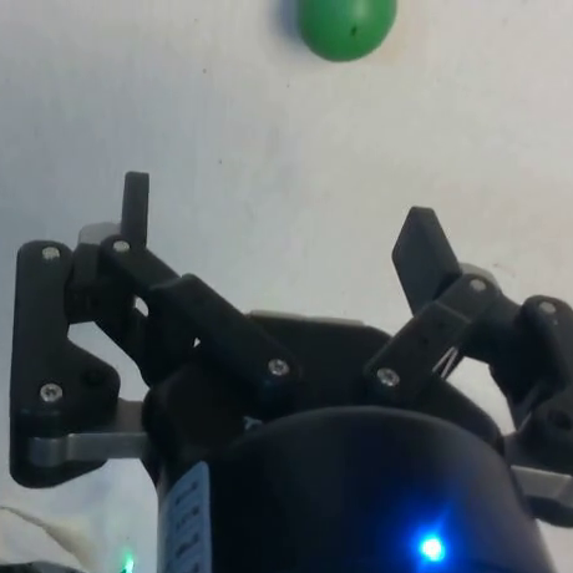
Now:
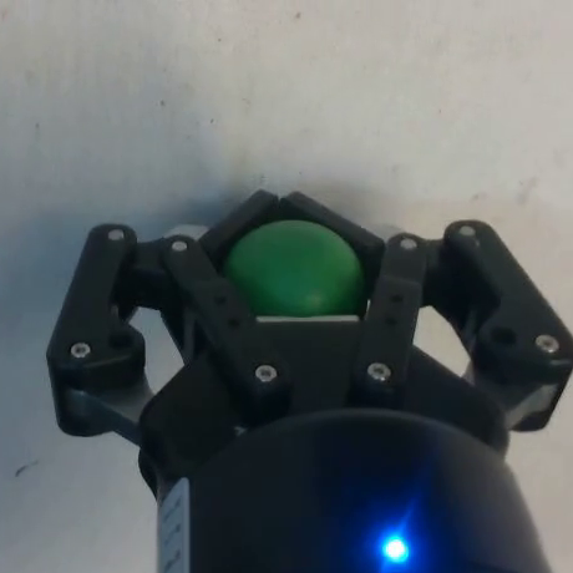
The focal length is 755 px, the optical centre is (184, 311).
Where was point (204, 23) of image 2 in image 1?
out of view
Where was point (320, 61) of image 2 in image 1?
out of view
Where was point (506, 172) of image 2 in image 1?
out of view
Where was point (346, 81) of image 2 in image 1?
out of view
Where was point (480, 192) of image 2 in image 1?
out of view
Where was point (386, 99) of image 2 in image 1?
out of view
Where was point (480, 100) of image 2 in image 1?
out of view
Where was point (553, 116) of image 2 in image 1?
out of view
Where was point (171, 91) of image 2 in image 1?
out of view
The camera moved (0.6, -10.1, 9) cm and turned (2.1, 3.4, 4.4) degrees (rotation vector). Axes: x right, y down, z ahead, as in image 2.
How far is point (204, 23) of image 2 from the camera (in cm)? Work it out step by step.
In image 1: out of view, so can't triangulate
Depth ≈ 22.3 cm
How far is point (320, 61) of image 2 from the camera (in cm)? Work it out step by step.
In image 1: out of view, so can't triangulate
Depth ≈ 23.3 cm
